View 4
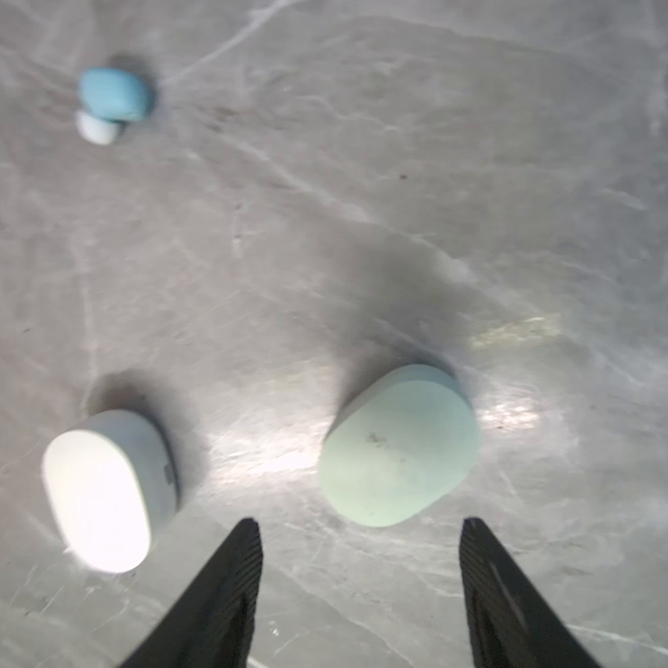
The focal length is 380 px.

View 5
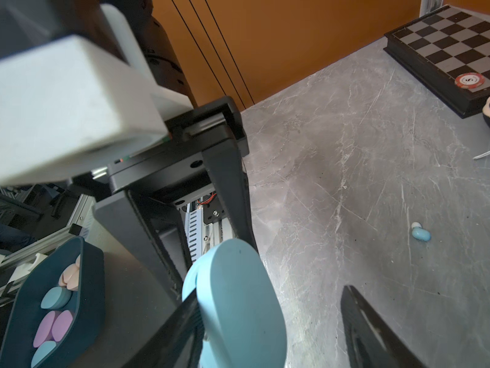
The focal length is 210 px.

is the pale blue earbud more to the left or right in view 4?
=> Left
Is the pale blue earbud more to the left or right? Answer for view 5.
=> Right
